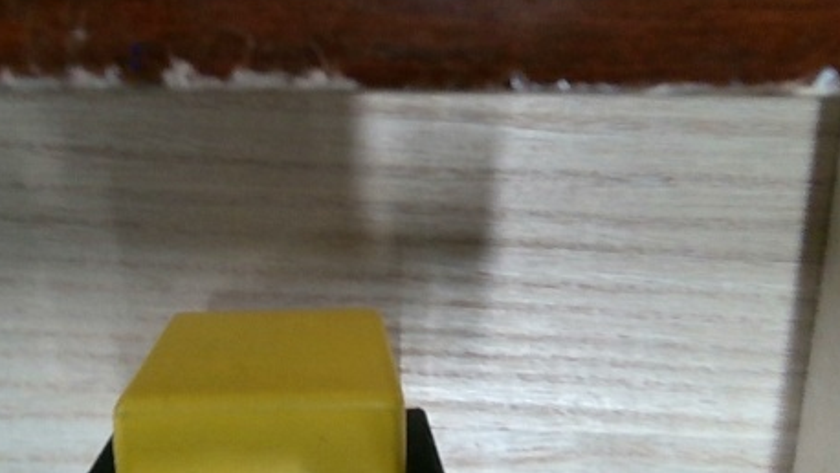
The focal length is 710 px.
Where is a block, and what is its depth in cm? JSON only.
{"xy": [257, 420], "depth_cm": 11.4}
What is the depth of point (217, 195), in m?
0.169
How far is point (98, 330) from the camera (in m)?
0.173
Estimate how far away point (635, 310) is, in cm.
17.2
